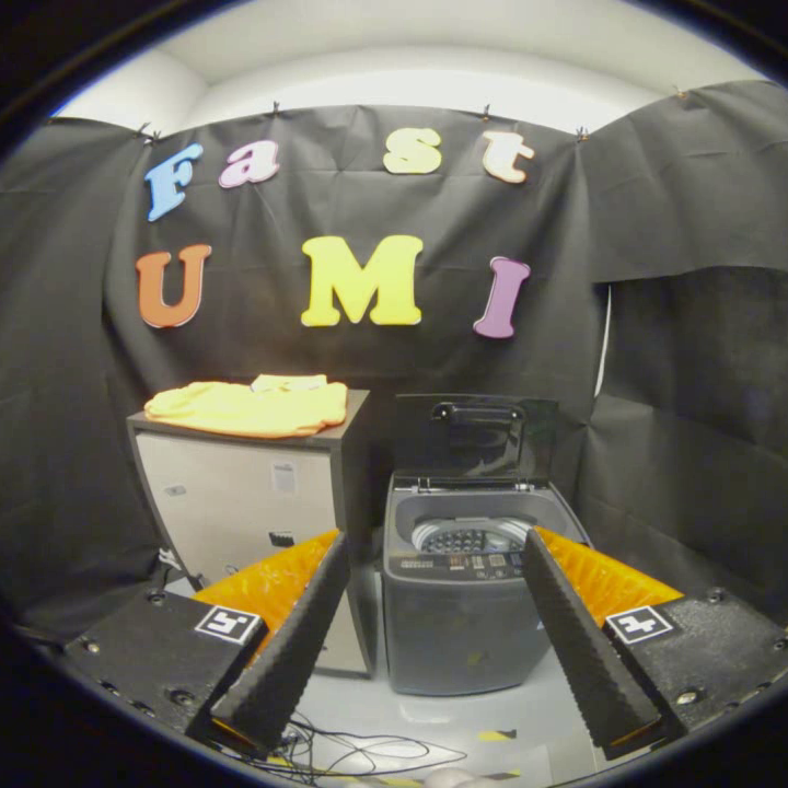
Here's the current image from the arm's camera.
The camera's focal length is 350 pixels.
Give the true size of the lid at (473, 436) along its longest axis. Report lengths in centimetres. Approximately 33.7 cm.
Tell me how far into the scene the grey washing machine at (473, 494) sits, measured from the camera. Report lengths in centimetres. Roughly 71.8 cm from the viewpoint.
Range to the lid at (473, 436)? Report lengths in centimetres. 73.2 cm, roughly.
